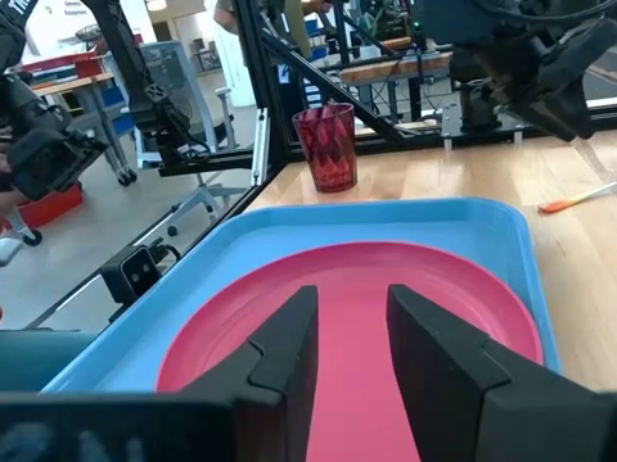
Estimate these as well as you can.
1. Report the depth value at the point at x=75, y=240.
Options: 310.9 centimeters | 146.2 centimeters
310.9 centimeters
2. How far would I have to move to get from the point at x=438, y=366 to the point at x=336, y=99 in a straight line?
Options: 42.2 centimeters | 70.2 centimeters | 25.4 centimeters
70.2 centimeters
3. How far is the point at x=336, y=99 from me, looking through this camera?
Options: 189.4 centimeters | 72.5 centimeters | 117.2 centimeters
72.5 centimeters
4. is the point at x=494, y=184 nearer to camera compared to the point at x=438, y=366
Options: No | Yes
No
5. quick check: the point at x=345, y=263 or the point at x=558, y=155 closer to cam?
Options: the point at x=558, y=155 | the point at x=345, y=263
the point at x=345, y=263
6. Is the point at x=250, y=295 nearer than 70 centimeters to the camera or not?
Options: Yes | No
Yes
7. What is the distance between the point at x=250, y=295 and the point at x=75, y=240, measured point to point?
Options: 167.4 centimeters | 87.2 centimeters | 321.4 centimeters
321.4 centimeters
